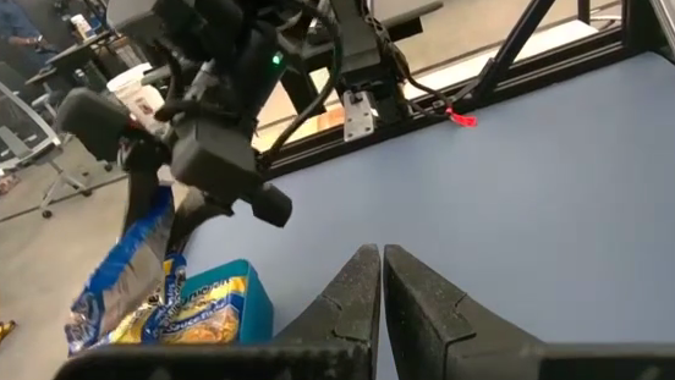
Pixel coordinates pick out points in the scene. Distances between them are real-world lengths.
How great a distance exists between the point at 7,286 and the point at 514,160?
339.7cm

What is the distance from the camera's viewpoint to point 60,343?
2.01 metres

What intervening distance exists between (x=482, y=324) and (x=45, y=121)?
13.247 feet

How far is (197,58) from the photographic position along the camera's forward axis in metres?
0.28

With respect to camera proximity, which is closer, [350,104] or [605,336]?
[605,336]

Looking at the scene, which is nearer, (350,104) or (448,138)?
(448,138)

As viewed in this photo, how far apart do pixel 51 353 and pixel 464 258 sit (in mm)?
2330

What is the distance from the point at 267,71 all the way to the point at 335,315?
0.27 m

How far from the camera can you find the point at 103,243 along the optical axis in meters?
2.67

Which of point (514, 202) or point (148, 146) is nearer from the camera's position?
point (148, 146)

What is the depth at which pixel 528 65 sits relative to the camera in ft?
1.95

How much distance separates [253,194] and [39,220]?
13.041 ft

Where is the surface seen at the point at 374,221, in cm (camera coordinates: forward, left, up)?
(49.3, -4.7, -4.0)

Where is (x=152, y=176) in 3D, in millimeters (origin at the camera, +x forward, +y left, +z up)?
(299, 139, 10)

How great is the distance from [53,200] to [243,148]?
4228 millimetres

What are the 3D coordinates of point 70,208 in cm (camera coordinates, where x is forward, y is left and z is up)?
(337.2, 226.6, -15.6)

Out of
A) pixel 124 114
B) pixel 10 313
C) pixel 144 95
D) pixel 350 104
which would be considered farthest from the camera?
pixel 144 95

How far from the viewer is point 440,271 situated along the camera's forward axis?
0.40 meters

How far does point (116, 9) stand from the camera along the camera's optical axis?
24.5 centimetres

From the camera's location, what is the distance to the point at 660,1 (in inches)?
18.93

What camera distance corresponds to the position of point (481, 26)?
2.85 metres

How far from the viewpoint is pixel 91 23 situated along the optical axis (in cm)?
386.0

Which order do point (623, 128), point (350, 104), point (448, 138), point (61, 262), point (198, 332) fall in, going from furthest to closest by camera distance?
point (61, 262), point (350, 104), point (448, 138), point (623, 128), point (198, 332)
